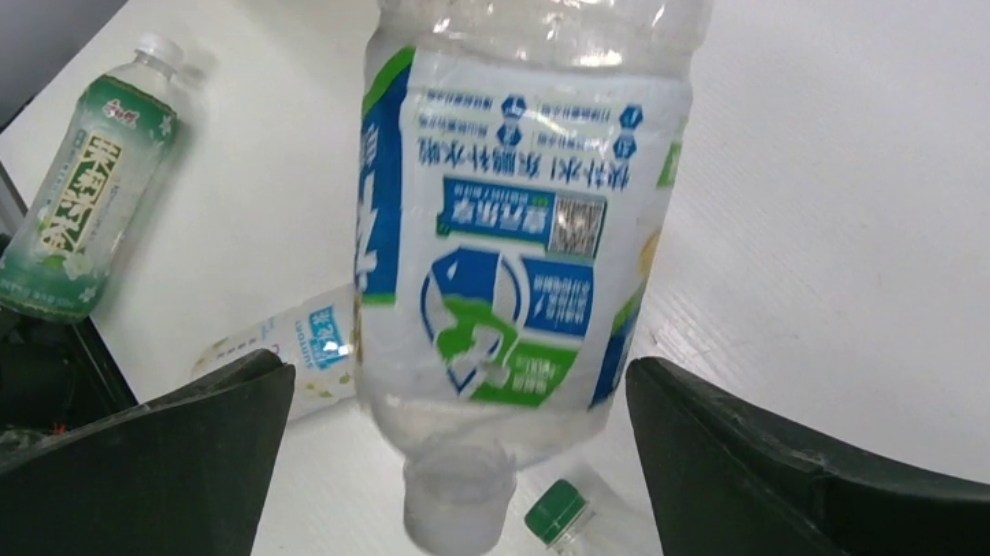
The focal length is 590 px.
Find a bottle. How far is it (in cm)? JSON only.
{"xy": [49, 277], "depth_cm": 40.7}
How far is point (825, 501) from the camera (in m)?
0.069
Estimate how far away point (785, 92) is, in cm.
34.1
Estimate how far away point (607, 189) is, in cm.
11.1
